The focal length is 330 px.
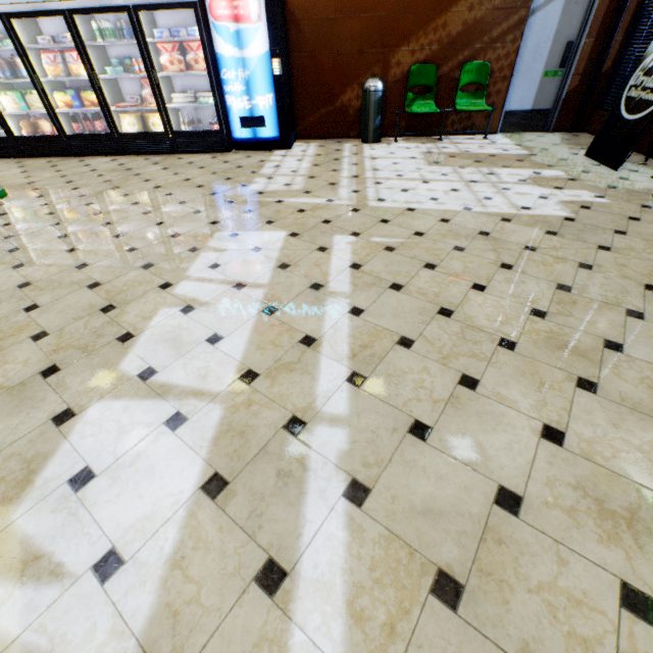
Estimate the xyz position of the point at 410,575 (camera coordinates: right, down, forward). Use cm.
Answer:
(30, 90, 118)

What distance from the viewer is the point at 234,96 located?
5.49 metres

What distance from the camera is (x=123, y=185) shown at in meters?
4.80

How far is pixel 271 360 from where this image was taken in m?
2.01

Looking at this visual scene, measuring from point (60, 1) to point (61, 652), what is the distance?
24.9 ft

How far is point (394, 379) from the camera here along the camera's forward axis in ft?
6.11

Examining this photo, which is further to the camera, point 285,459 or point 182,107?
point 182,107

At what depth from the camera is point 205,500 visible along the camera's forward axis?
1399mm

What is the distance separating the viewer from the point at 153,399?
182cm

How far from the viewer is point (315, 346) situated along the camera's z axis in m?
2.09

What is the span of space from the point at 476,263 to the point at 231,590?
272cm

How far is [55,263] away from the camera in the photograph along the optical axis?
10.0 ft

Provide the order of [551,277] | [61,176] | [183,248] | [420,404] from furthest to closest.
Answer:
[61,176] > [183,248] > [551,277] > [420,404]

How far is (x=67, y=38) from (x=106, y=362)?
6.30 metres

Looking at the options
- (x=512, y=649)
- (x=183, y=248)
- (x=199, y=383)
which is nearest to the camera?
(x=512, y=649)

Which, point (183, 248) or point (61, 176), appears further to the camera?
point (61, 176)

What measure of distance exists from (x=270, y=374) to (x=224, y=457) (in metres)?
0.53

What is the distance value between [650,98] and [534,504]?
5.54 metres

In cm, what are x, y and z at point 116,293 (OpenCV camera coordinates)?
(-169, -27, 264)

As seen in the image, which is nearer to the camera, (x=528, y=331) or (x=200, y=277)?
(x=528, y=331)

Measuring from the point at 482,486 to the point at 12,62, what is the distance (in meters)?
9.10

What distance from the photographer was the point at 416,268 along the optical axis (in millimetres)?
2748

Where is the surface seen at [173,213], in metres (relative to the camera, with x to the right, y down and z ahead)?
(-1.81, -1.34, 3.88)
